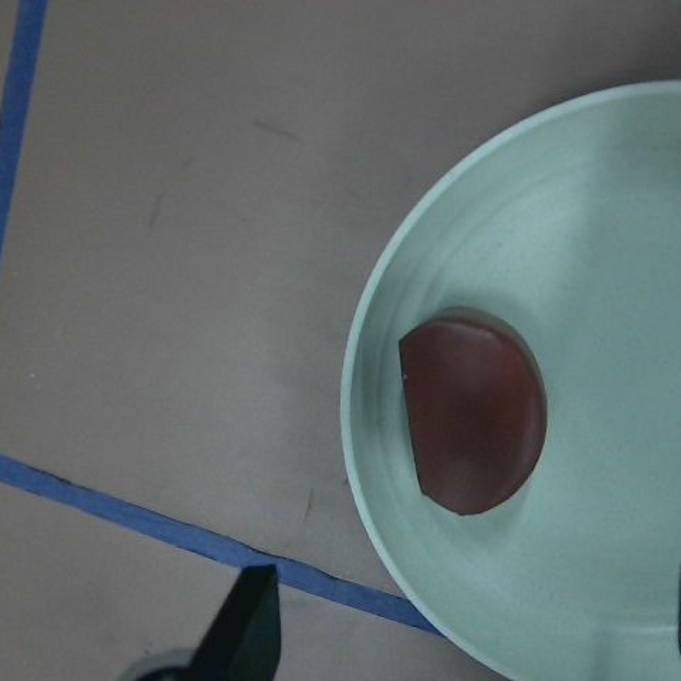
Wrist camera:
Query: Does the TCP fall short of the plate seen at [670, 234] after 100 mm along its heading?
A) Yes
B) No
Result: B)
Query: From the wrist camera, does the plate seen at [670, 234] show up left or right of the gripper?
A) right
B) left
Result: A)
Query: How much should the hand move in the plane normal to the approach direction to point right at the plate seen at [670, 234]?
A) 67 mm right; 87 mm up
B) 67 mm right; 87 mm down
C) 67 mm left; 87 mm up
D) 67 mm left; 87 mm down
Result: A)
